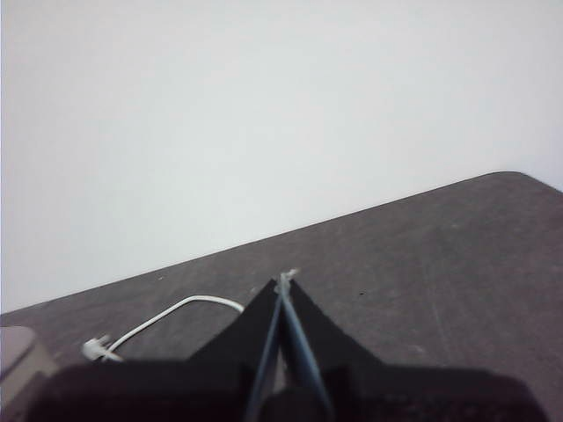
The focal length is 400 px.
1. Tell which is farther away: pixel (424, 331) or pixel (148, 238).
pixel (148, 238)
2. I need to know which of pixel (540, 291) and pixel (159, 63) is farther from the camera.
pixel (159, 63)
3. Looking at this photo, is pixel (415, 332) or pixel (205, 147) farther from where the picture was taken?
pixel (205, 147)
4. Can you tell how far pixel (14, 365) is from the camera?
roughly 33.5cm
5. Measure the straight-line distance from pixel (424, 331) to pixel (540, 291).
roughly 14.6cm
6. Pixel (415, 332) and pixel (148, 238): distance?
roughly 57.9cm
